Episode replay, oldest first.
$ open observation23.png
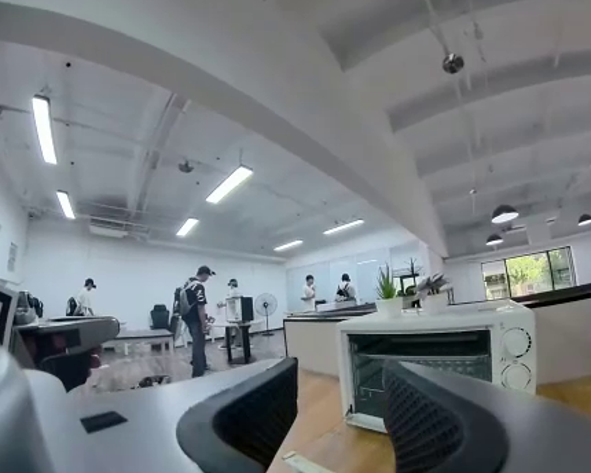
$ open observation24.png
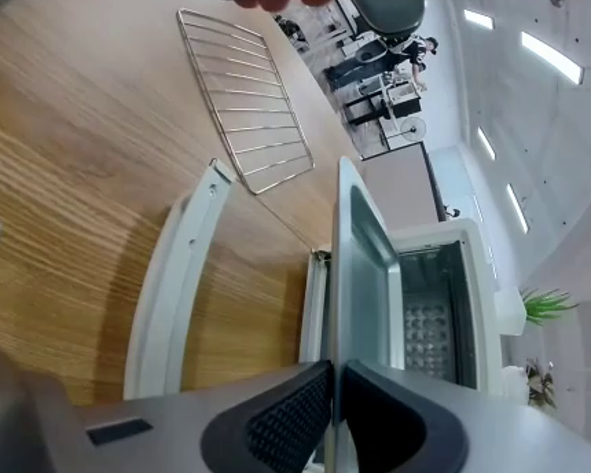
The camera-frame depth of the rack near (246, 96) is 0.3 meters.
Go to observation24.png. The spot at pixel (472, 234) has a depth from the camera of 0.2 meters.
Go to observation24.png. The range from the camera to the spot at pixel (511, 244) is 2.9 meters.
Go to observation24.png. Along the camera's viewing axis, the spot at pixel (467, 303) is 0.2 meters out.
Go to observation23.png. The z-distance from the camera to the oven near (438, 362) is 0.3 meters.
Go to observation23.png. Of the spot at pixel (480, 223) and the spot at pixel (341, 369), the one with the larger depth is the spot at pixel (480, 223).
